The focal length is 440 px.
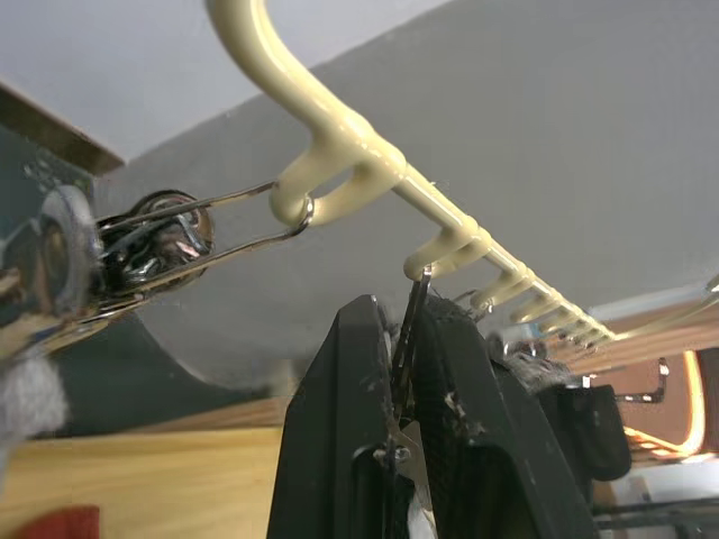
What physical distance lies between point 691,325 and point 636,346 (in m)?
0.053

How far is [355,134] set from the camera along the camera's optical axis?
0.076m

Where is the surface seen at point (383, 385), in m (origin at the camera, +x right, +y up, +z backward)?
(0.004, -0.018, -0.067)

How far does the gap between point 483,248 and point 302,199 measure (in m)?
0.048

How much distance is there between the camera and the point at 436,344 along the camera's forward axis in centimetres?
7.4

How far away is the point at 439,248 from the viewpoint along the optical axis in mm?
103

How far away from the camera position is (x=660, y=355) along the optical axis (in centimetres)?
43.6

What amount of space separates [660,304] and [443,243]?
1.455ft

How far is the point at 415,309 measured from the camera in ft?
0.284

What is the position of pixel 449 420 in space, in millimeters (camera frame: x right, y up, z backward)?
(14, -22, -63)

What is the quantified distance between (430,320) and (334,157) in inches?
1.35

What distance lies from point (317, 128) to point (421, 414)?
0.052m

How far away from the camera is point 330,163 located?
0.263ft

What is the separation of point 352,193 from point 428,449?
0.164 feet

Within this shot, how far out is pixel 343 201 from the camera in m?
0.093

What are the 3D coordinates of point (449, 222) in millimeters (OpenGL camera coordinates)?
(21, 10, -99)

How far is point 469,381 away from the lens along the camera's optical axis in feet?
0.217

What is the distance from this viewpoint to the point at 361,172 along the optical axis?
84 mm
